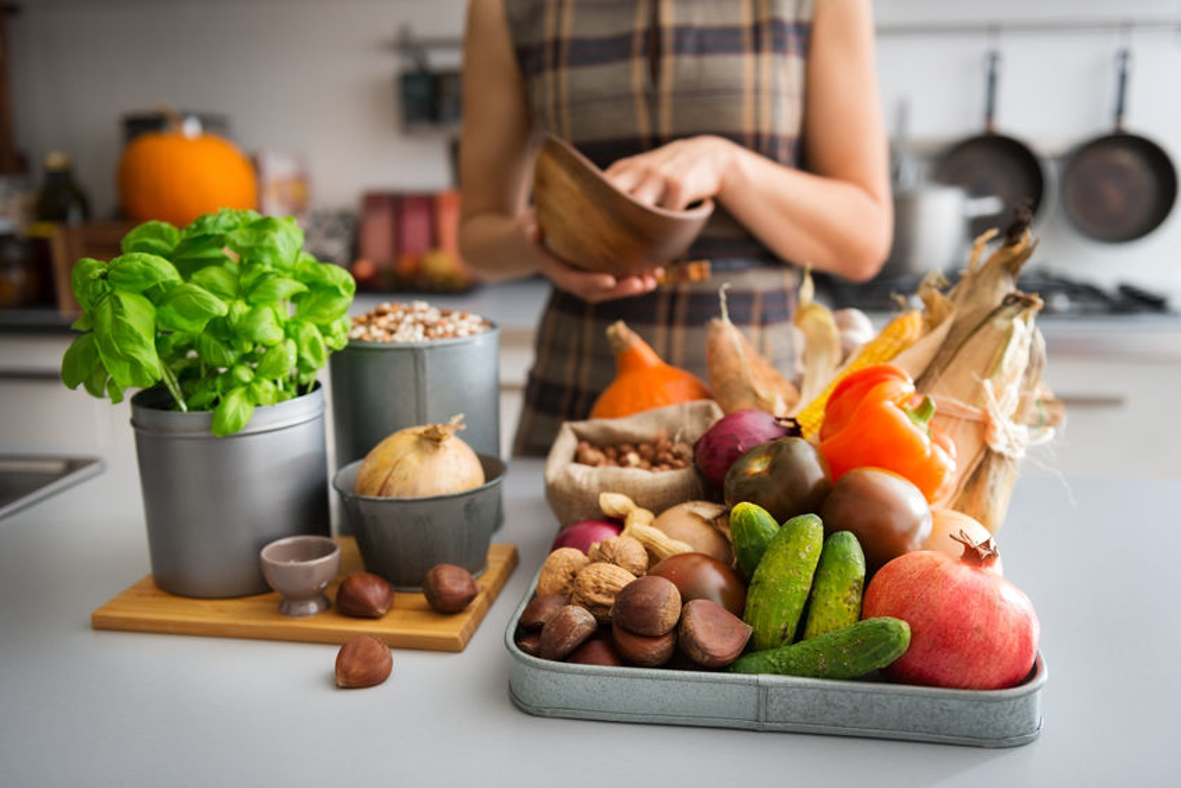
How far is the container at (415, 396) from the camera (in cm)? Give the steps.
Opposite edges: (331, 396), (500, 396)
True size ≈ 14.0 cm
Size in pixels = 500 - 331 = 169 px
Focal length ≈ 1110 px
Distance = focal length · true size / size in pixels = 1110 · 14.0 / 169 = 92.0 cm
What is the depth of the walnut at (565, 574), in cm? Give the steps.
Opposite edges: (574, 548), (543, 595)
True size ≈ 3.6 cm
Size in pixels = √((574 - 543)² + (595 - 548)²) = 56 px
Distance = focal length · true size / size in pixels = 1110 · 3.6 / 56 = 71.4 cm
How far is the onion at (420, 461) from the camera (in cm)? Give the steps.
Opposite edges: (354, 490), (479, 458)
True size ≈ 9.2 cm
Size in pixels = √((479 - 354)² + (490 - 458)²) = 129 px
Distance = focal length · true size / size in pixels = 1110 · 9.2 / 129 = 79.2 cm
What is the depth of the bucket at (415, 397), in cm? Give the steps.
Opposite edges: (331, 396), (500, 396)
True size ≈ 14.0 cm
Size in pixels = 500 - 331 = 169 px
Distance = focal length · true size / size in pixels = 1110 · 14.0 / 169 = 92.0 cm
